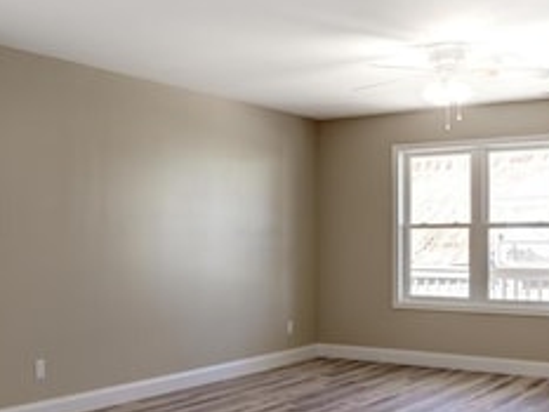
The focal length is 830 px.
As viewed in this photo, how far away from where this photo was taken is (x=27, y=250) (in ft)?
17.4

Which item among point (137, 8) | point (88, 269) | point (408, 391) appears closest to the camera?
point (137, 8)

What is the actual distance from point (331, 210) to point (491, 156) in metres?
1.65

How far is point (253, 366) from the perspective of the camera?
7.65 metres

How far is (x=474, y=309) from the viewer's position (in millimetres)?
8134

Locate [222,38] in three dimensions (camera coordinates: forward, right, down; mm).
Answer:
(5312, -344, -1055)

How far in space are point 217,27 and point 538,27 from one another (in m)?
1.90

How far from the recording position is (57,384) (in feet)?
18.1

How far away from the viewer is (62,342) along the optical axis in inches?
219

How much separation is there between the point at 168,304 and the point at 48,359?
4.51 ft

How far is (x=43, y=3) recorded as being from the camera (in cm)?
436

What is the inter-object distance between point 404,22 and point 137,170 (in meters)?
2.32

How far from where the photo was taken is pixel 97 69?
236 inches

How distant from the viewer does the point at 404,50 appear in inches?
228

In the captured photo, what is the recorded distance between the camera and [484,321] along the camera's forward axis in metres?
8.10

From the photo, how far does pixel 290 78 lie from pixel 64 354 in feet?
9.11

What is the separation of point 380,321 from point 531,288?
4.71 feet

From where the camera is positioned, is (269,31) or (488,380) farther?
(488,380)

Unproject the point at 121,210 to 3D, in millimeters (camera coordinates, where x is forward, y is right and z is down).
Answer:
(6148, -1160, 36)

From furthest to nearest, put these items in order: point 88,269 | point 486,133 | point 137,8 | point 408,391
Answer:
point 486,133
point 408,391
point 88,269
point 137,8

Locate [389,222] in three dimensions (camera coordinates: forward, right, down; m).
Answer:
(8.56, 1.11, 0.18)

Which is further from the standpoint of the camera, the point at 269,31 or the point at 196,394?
the point at 196,394

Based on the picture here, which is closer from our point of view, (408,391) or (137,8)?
(137,8)
